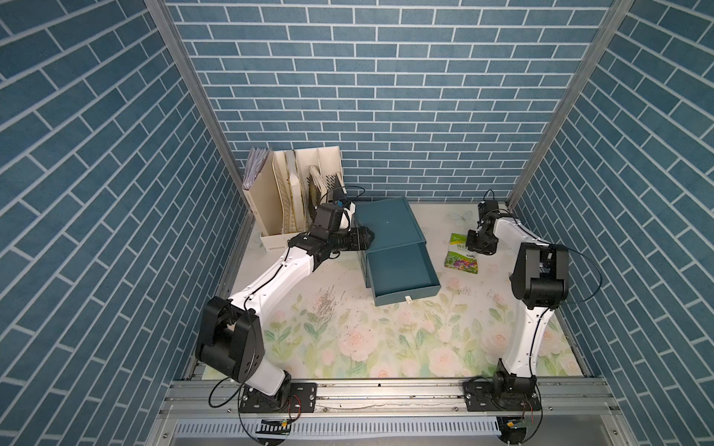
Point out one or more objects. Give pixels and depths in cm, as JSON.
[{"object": "dark striped notebook", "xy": [332, 181], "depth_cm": 117.5}, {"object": "white file organizer", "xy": [280, 195], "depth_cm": 104.1}, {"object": "aluminium base rail", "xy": [346, 413], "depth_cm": 73.8}, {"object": "purple folder stack", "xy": [257, 157], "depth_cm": 95.8}]
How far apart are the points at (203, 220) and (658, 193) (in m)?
1.27
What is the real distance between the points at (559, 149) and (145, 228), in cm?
129.2
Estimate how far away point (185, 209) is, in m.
0.83
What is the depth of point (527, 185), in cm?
116.6
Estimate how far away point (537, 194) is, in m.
1.10
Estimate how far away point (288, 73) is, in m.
0.85
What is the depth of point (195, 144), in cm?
89.0
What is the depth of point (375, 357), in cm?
82.5
